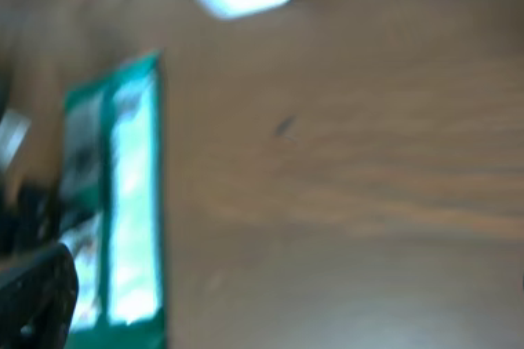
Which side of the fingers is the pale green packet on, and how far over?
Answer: Left by 19.8cm
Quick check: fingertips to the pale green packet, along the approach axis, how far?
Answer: 33.5cm
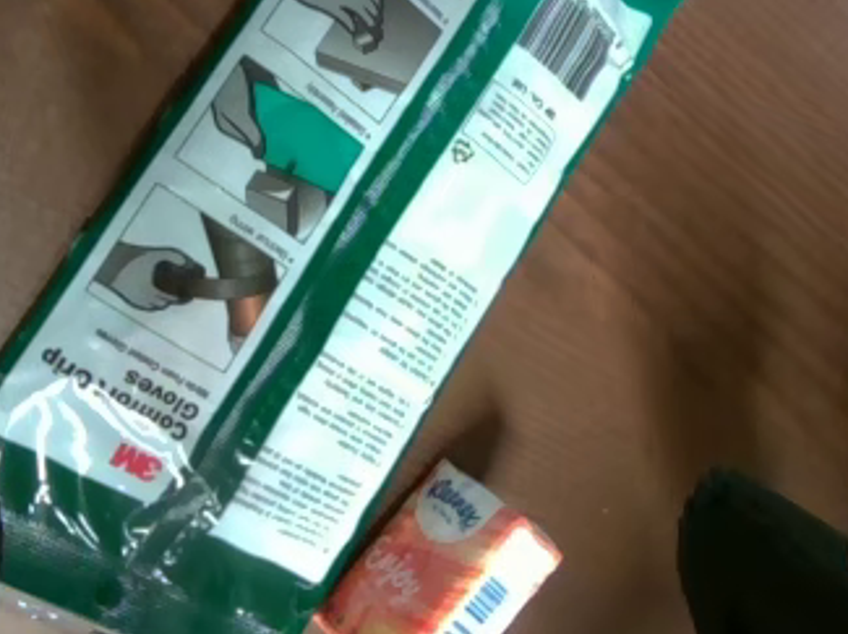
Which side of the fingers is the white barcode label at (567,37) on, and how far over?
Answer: Right by 8.0cm
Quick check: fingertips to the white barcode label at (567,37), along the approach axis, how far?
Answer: 23.2cm
